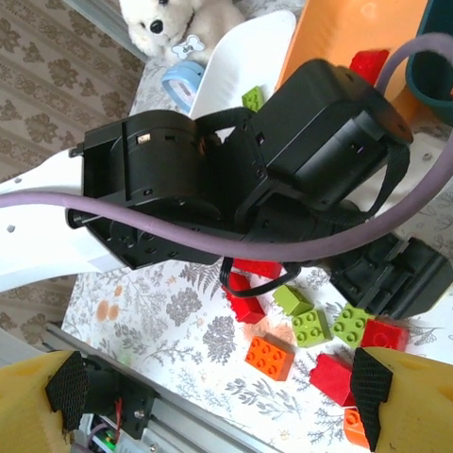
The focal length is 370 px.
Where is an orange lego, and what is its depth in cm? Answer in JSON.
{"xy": [272, 360], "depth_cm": 39.8}
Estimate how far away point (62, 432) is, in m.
0.08
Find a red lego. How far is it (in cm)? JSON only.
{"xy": [330, 377], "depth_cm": 33.9}
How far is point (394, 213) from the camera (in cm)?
13.6
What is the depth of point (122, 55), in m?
0.94
